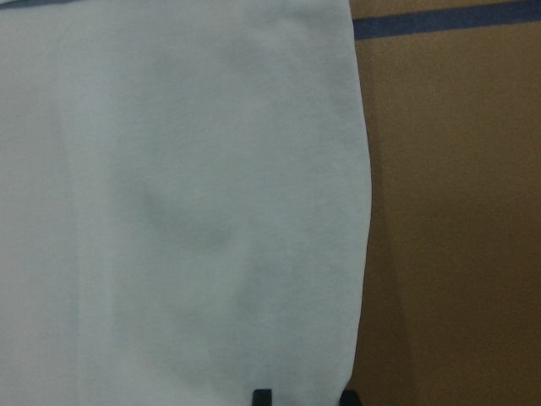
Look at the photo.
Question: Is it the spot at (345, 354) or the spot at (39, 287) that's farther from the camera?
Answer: The spot at (39, 287)

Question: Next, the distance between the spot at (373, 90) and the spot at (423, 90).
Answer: Around 2.2cm

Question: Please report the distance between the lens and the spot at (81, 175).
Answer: Around 19.4cm

